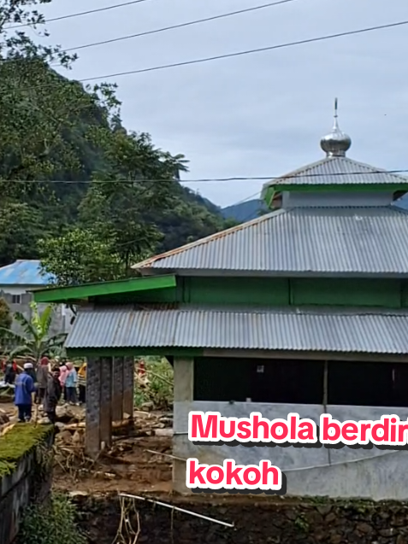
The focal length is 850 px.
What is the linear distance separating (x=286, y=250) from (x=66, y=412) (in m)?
9.37

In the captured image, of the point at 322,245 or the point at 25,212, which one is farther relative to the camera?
the point at 25,212

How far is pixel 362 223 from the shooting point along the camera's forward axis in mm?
15367

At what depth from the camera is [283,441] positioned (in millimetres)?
13198

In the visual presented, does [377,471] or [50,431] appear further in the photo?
[377,471]

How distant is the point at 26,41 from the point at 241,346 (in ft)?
42.4

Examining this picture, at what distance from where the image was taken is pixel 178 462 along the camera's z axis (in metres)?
13.3

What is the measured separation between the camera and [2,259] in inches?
2274

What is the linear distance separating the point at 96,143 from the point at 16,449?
17.9m

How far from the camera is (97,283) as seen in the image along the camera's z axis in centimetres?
1394

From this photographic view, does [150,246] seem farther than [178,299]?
Yes

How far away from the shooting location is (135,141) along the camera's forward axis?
33.1 meters

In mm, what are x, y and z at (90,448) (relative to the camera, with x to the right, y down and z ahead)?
(-1998, 3098, 14912)

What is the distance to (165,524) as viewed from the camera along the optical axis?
1288cm

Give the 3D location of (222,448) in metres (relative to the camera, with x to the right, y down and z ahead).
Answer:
(0.28, 2.71, 13.25)

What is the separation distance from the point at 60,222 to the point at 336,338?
44.9m

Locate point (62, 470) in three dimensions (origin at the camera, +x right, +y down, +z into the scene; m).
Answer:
(-2.36, 3.30, 14.09)

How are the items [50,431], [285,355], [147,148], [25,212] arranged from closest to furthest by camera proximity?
[50,431] < [285,355] < [147,148] < [25,212]

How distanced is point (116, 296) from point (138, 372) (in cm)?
1694

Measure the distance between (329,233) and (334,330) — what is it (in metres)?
2.27

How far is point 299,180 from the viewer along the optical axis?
15.7m

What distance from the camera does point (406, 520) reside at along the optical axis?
41.9 ft

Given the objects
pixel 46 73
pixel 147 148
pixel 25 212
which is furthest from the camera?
pixel 25 212
